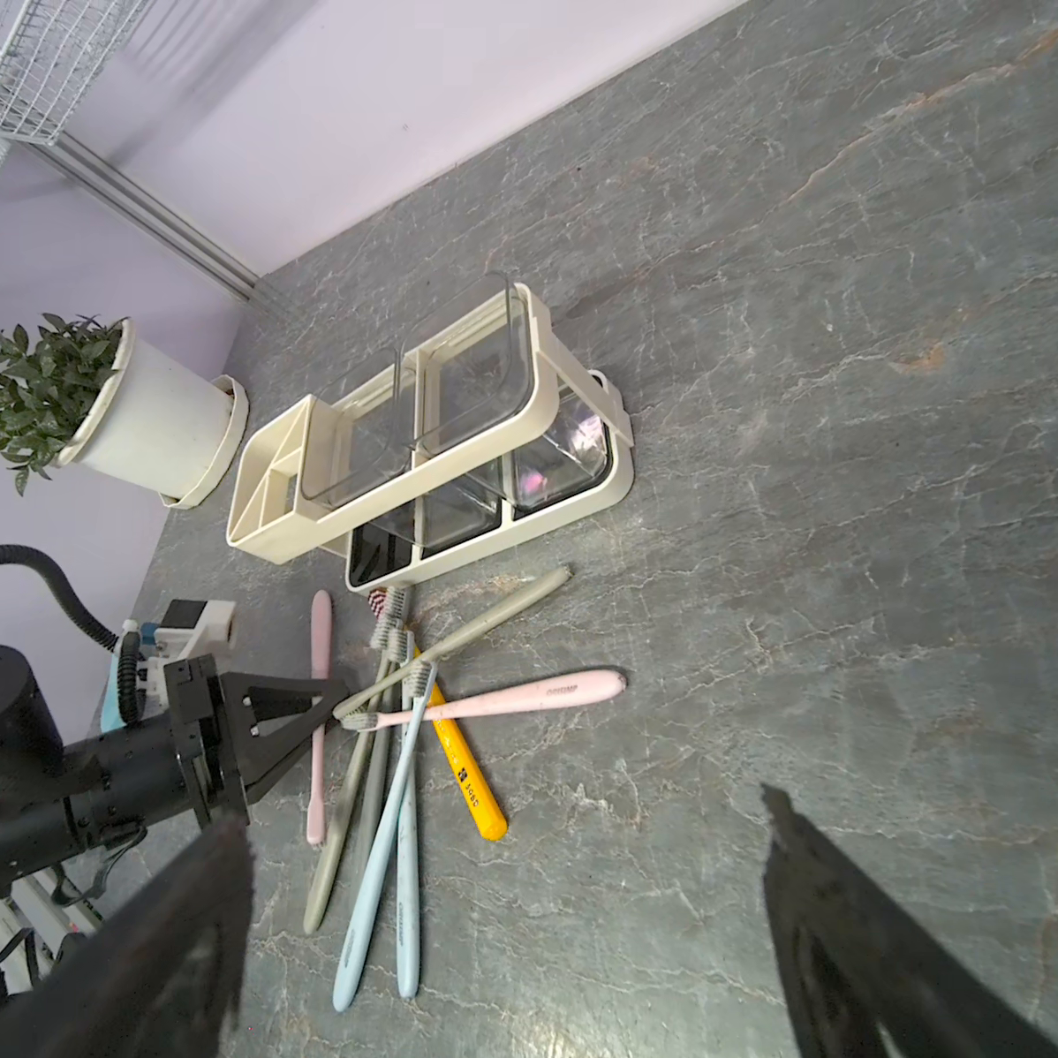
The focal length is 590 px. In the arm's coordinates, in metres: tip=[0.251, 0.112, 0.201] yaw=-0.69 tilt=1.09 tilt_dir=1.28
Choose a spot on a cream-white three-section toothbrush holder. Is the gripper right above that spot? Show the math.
Cream-white three-section toothbrush holder: at (275, 547)
Spot straight below the gripper: (802, 858)
Error right in the picture ≈ -0.246 m
Error up in the picture ≈ 0.155 m
Picture right, in the arm's axes = (cos(yaw), sin(yaw)) = (cos(-0.69), sin(-0.69)) = (0.771, -0.637)
Picture up, in the arm's axes = (-sin(yaw), cos(yaw)) = (0.637, 0.771)
Move = error right · picture right + error up · picture up = -0.246 · (0.771, -0.637) + 0.155 · (0.637, 0.771) = (-0.091, 0.276) m
Target = tip + move = (0.251, 0.112) + (-0.091, 0.276) = (0.160, 0.388) m
Distance to move = √((-0.091)² + 0.276²) = 0.291 m
Lined up (within 0.02 m)? 0.291 ≥ 0.02, so no
